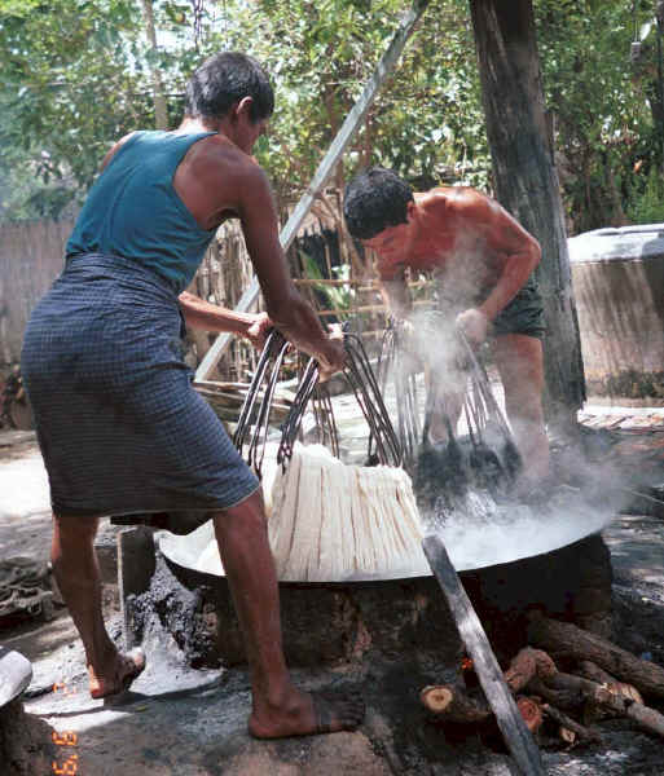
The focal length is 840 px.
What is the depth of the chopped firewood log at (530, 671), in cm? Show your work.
Edge pixels: (506, 683), (551, 658)
Actual span ≈ 15.4 cm
Apparent span = √((551 − 506)² + (683 − 658)²) = 51 px
Depth = focal length × actual span / apparent span = 840 × 15.4 / 51 = 253.6 cm
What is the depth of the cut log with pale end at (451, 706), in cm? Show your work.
Edge pixels: (422, 690), (485, 721)
Actual span ≈ 19.6 cm
Apparent span = √((485 − 422)² + (721 − 690)²) = 70 px
Depth = focal length × actual span / apparent span = 840 × 19.6 / 70 = 235.2 cm
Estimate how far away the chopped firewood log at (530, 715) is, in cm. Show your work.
Edge pixels: (519, 696), (537, 733)
Actual span ≈ 11.8 cm
Apparent span = √((537 − 519)² + (733 − 696)²) = 41 px
Depth = focal length × actual span / apparent span = 840 × 11.8 / 41 = 241.8 cm
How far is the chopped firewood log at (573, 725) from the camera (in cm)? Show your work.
Edge pixels: (540, 706), (598, 741)
Actual span ≈ 19.5 cm
Apparent span = √((598 − 540)² + (741 − 706)²) = 68 px
Depth = focal length × actual span / apparent span = 840 × 19.5 / 68 = 240.9 cm
